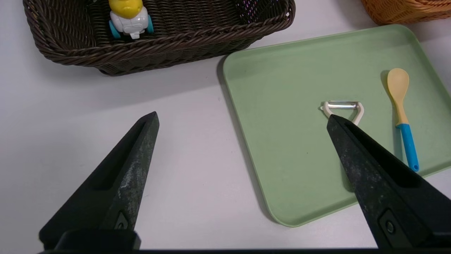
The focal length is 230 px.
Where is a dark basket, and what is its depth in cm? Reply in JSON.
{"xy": [201, 41], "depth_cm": 25.6}
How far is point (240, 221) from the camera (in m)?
0.30
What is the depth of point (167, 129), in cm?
32.3
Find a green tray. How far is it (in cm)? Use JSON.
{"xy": [284, 77], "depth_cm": 37.3}
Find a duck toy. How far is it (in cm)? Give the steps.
Pixel: (130, 22)
Endpoints: (110, 19), (151, 19)
Apparent size = 151 - 110 = 41 px
Physical size: about 5.3 cm
Distance from the camera = focal length * physical size / apparent size = 230 * 5.3 / 41 = 29.7 cm
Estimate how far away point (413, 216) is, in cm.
6.6
